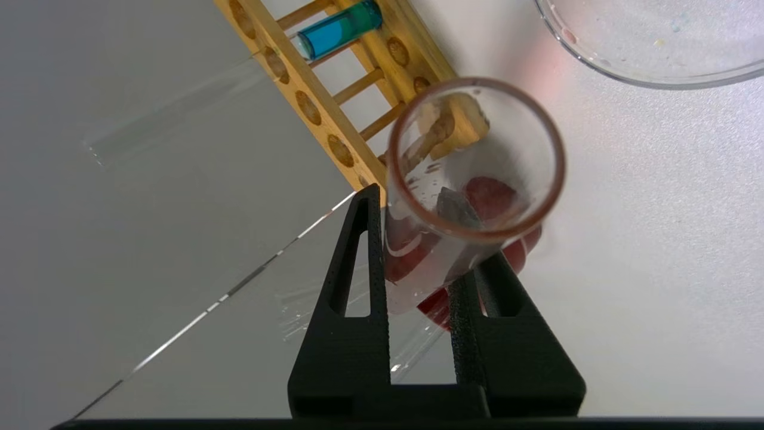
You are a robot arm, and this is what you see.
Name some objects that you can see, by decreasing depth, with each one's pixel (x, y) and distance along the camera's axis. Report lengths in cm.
wooden test tube rack: [400, 57], 25.0 cm
glass vial with blue liquid: [320, 39], 22.1 cm
clear glass dish: [650, 43], 15.2 cm

